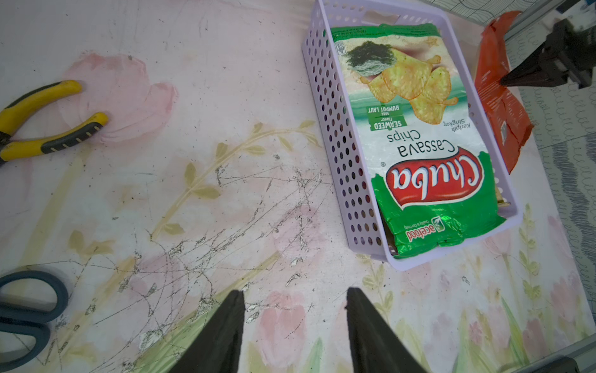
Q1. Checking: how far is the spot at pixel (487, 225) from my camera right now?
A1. 27.2 cm

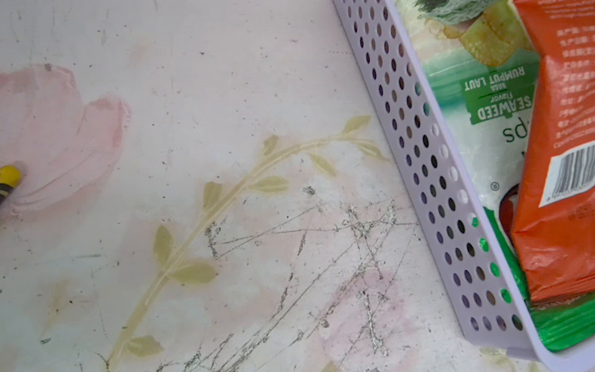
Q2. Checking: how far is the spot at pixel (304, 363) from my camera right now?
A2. 24.5 cm

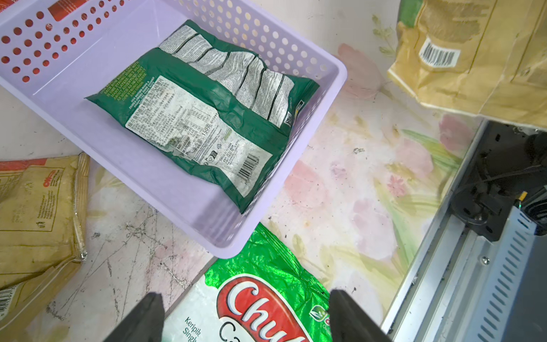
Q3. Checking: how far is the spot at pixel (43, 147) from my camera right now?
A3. 26.8 cm

